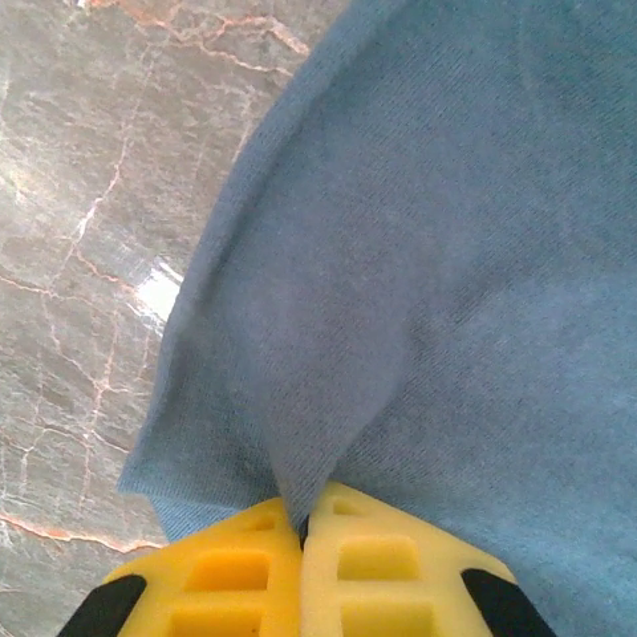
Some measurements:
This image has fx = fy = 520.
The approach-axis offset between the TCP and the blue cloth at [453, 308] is 18 mm.
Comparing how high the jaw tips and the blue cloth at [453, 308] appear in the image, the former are lower.
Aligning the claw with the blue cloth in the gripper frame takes 27 mm right and 32 mm up.
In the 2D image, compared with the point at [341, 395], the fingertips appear lower.
